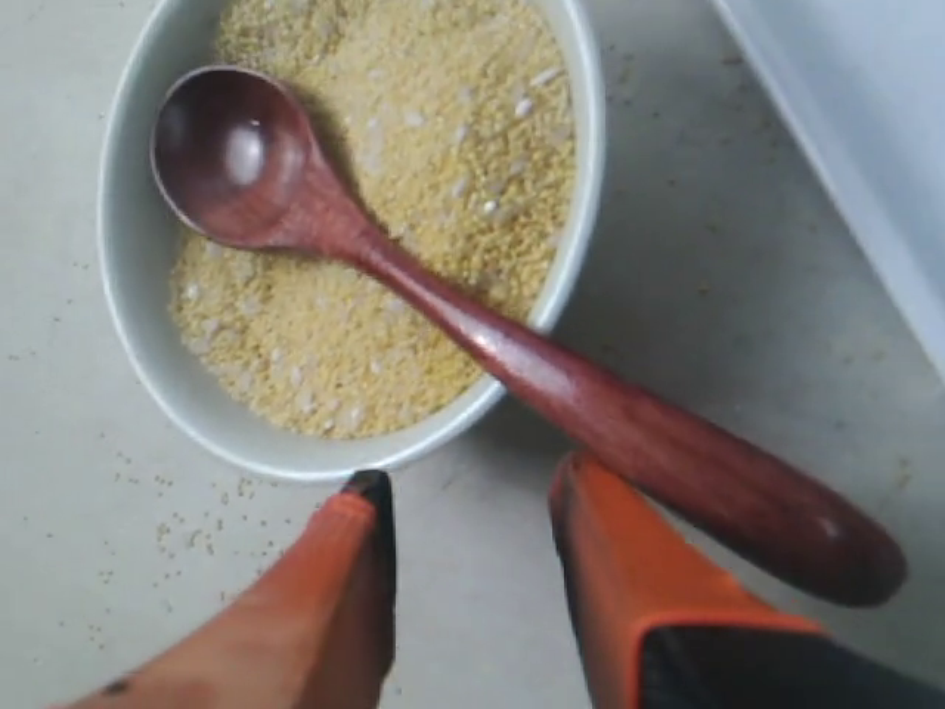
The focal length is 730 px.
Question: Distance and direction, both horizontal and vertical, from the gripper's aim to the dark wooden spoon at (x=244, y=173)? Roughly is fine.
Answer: Left by 53 millimeters, up by 47 millimeters

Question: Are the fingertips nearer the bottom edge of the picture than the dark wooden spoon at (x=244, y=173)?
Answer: Yes

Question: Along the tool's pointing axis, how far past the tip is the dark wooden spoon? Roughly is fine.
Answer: About 71 millimeters

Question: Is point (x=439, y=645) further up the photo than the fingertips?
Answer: No

